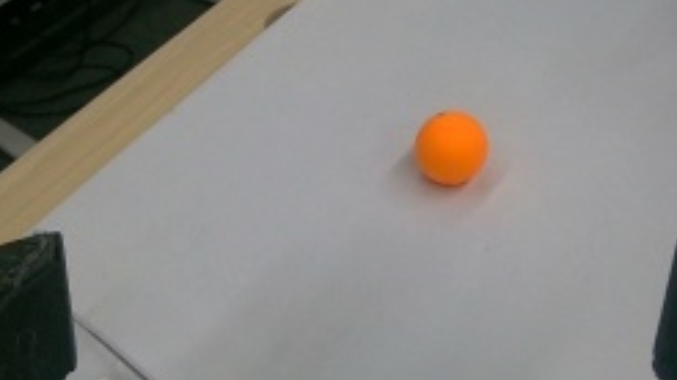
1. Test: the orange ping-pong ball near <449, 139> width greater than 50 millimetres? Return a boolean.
false
